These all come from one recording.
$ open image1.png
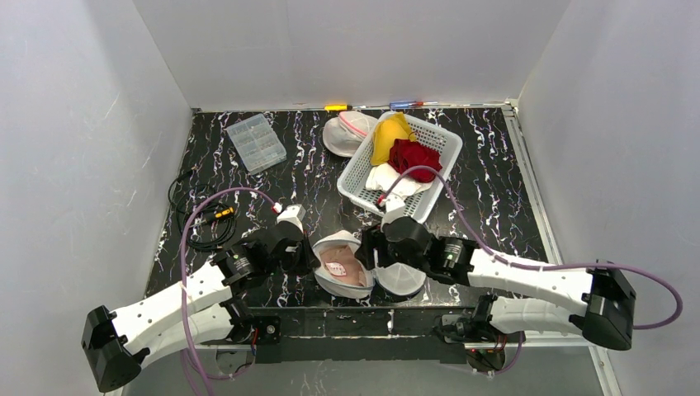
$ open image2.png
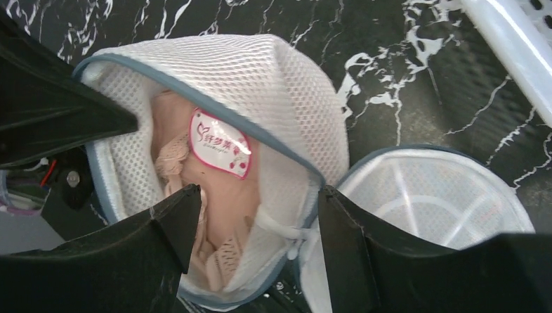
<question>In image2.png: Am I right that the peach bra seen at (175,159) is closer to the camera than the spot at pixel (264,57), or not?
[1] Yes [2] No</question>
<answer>[2] No</answer>
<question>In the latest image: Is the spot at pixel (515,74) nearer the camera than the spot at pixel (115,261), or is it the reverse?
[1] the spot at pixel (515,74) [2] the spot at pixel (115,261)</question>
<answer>[2] the spot at pixel (115,261)</answer>
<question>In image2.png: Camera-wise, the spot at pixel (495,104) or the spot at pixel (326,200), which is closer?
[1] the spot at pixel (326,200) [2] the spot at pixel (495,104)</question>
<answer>[1] the spot at pixel (326,200)</answer>
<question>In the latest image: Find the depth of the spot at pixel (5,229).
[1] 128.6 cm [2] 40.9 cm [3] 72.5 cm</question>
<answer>[2] 40.9 cm</answer>
